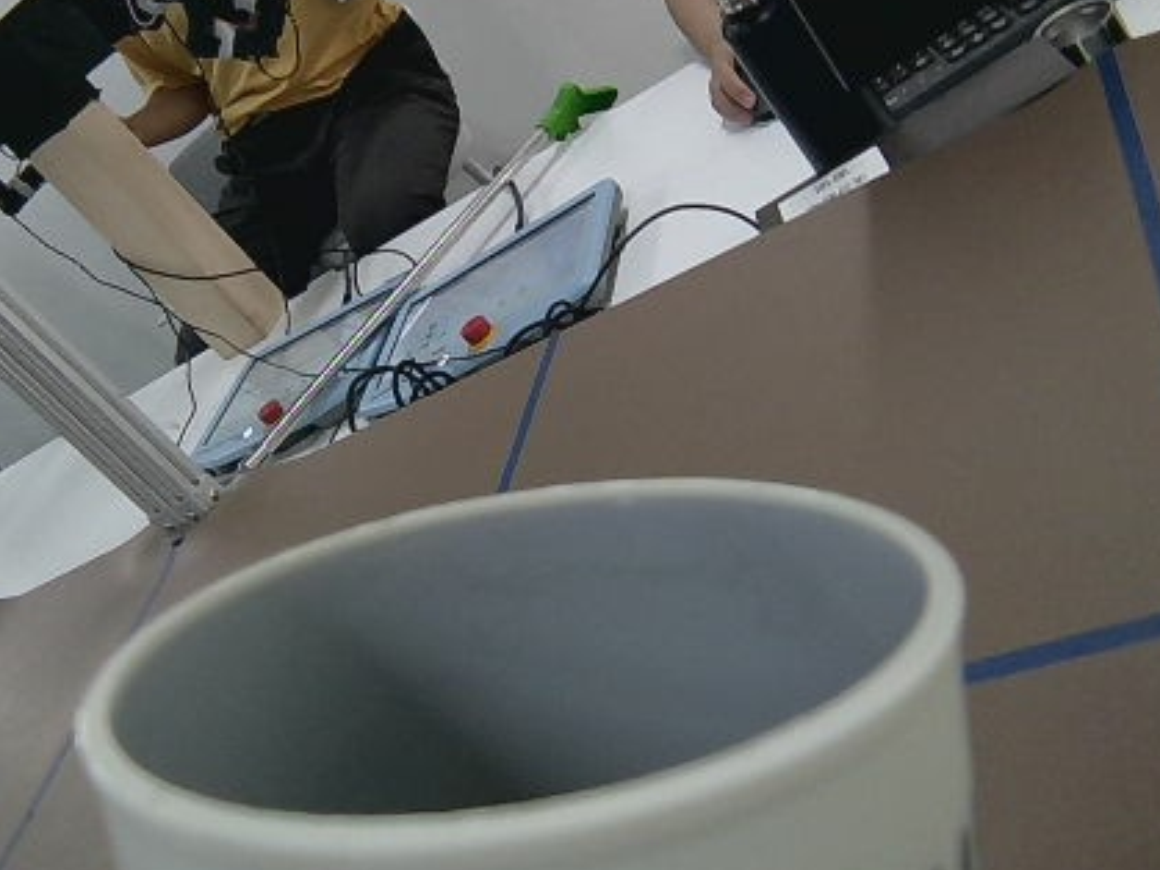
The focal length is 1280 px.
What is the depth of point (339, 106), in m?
2.062
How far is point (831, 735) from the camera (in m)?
0.097
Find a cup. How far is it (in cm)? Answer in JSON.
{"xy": [604, 752], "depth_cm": 16.5}
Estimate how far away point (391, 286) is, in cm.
151.1
